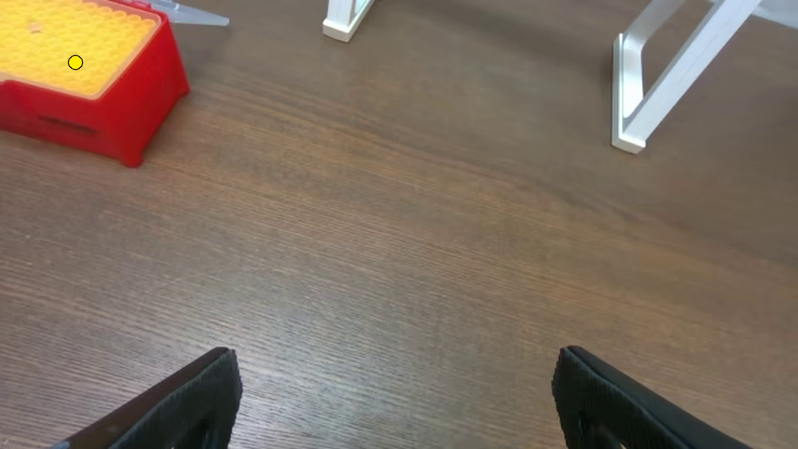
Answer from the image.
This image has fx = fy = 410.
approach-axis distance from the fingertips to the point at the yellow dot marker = 17.8 centimeters
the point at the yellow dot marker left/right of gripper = left
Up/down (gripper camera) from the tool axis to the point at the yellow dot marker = up
